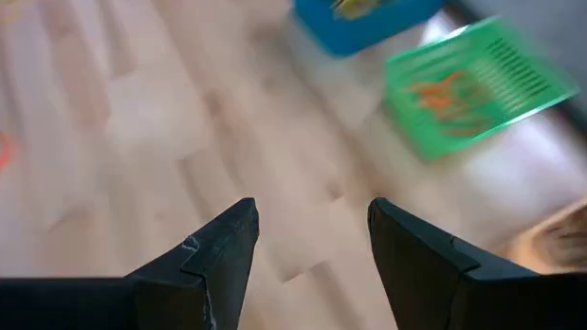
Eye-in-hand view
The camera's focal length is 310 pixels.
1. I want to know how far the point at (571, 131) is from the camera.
13.6 inches
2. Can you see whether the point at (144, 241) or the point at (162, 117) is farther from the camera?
The point at (162, 117)
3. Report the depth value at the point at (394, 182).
12.3 inches
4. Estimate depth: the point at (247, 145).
12.6 inches
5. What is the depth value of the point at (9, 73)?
13.4 inches
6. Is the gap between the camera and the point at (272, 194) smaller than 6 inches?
No
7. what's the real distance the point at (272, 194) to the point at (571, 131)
13.4 inches
